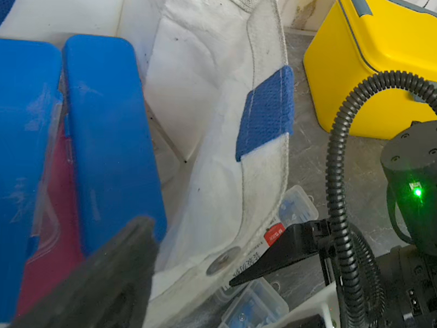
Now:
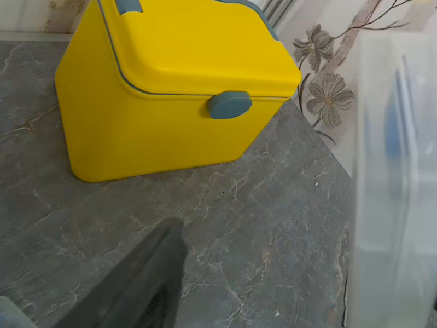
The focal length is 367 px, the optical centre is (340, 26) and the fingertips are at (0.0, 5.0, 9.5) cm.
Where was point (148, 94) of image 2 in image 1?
[381, 74]
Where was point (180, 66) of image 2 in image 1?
[400, 56]
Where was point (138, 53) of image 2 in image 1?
[375, 44]
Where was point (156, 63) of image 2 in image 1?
[386, 52]
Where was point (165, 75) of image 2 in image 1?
[392, 61]
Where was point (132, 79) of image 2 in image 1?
[371, 62]
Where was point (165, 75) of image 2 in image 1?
[392, 62]
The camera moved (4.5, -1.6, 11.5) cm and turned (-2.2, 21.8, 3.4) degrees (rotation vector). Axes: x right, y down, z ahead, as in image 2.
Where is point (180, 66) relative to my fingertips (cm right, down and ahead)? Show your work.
Match in image 1: (400, 56)
Lens distortion: small
Without the rotation = (400, 56) rotated by (2.2, -21.8, -3.4) degrees = (260, 42)
Shift in x = 260 - 180 = 80 px
Pixels from centre = 260 - 340 = -80 px
Depth = (focal length × move right - pixels from centre × move ahead) / shift = (367 × 4.5 - (-80) × 11.5) / 80 = (1651.5 - (-920)) / 80 = 2571.5 / 80 = 32.1 cm
Right of the camera ≈ -14.0 cm
Down from the camera ≈ 3.3 cm
Offset = (right, down, depth) - fingertips = (-14.0, 3.3, 32.1) - (0.0, 5.0, 9.5) = (-14.0, -1.7, 22.6) cm
If I closed now, would that point be between the fingertips? no
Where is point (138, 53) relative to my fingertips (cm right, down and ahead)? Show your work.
Match in image 1: (375, 44)
Lens distortion: small
Without the rotation = (375, 44) rotated by (2.2, -21.8, -3.4) degrees = (233, 32)
Shift in x = 233 - 138 = 95 px
Pixels from centre = 233 - 340 = -107 px
Depth = (focal length × move right - pixels from centre × move ahead) / shift = (367 × 4.5 - (-107) × 11.5) / 95 = (1651.5 - (-1230.5)) / 95 = 2882 / 95 = 30.3 cm
Right of the camera = (x - centre x) × depth / focal length = (138 - 340) × 30.3 / 367 = -16.7 cm
Down from the camera = (y - centre y) × depth / focal length = (53 - 26) × 30.3 / 367 = 2.2 cm
Offset = (right, down, depth) - fingertips = (-16.7, 2.2, 30.3) - (0.0, 5.0, 9.5) = (-16.7, -2.8, 20.8) cm
If I closed now, would that point be between the fingertips? no
